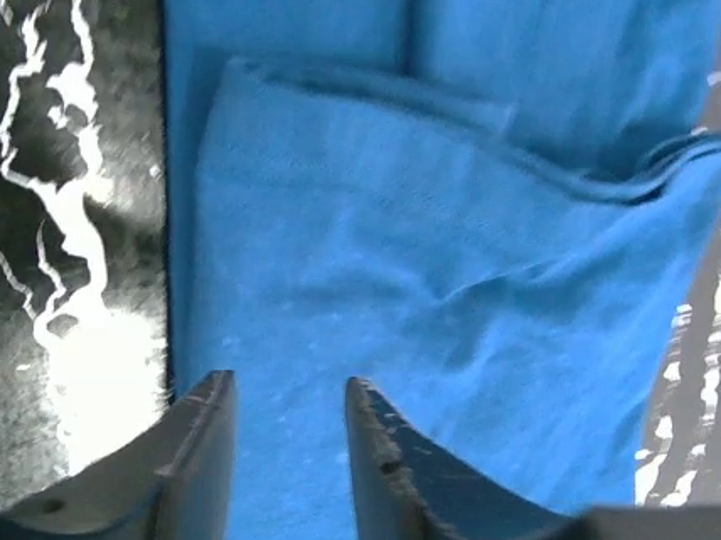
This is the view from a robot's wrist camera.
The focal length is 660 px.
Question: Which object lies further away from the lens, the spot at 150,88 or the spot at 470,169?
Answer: The spot at 470,169.

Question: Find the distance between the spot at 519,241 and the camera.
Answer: Approx. 221 mm.

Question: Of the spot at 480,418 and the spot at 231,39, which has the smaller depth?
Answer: The spot at 231,39.

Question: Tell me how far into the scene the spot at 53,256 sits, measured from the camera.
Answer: Approx. 167 mm.

